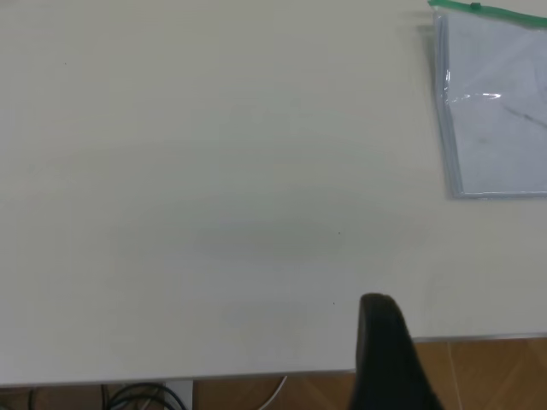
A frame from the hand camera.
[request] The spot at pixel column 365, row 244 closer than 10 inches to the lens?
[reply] No.
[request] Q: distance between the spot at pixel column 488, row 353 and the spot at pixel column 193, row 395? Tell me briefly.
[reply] I get 27.1 inches.
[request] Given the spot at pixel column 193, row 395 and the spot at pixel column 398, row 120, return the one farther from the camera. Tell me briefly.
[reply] The spot at pixel column 193, row 395 sits farther back.
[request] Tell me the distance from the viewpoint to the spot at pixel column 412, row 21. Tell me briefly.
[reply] Close to 25.1 inches.
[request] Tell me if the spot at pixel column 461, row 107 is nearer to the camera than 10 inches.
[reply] No.
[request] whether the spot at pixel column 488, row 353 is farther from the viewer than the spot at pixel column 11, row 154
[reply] Yes.
